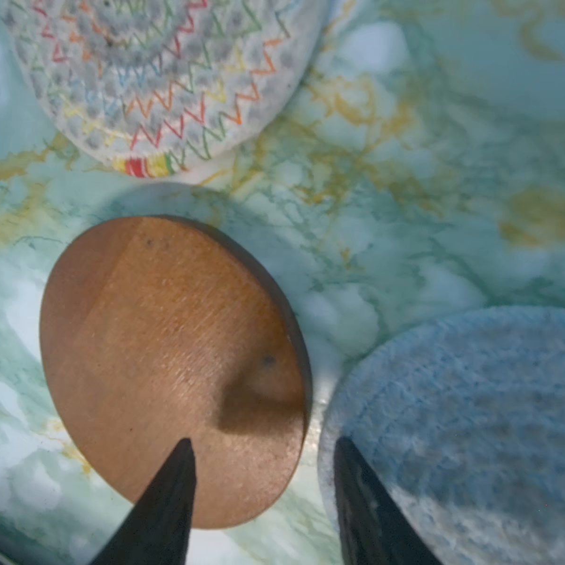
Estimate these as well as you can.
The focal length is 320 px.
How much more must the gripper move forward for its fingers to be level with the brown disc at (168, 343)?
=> 0.8 inches.
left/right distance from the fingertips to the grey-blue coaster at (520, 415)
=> 2.6 inches to the right.
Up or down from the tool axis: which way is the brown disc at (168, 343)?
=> Up.
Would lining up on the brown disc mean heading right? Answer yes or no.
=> No.
